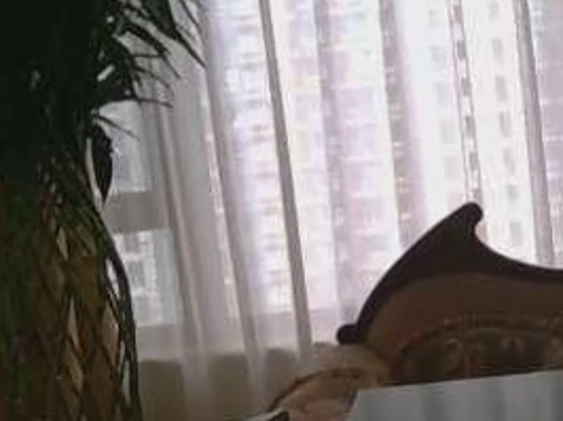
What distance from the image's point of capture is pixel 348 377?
1.550m

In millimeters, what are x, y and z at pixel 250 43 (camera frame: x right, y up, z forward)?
(-85, 503, 2582)

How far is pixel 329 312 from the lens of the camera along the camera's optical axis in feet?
8.413

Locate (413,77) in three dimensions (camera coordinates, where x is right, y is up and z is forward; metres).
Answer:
(0.398, 0.401, 2.487)

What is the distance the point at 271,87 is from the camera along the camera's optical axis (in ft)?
8.439

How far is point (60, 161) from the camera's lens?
1.939 meters

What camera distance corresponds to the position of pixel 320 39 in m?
2.537

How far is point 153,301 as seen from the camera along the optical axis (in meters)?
2.722

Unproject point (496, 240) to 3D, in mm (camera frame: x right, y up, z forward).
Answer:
(646, -88, 2452)

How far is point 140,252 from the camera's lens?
272.4 cm

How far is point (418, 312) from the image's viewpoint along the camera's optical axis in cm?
187.0

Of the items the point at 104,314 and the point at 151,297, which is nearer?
the point at 104,314

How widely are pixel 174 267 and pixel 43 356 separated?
76.2 cm

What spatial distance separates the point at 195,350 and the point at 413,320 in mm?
1022

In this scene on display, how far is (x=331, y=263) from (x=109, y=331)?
0.765 m

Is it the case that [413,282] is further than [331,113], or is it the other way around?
[331,113]

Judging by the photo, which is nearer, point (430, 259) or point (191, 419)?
point (430, 259)

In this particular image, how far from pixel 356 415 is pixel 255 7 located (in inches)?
81.63

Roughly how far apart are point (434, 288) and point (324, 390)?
50.4cm

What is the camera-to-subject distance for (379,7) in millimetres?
2498

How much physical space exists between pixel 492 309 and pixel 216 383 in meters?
1.137
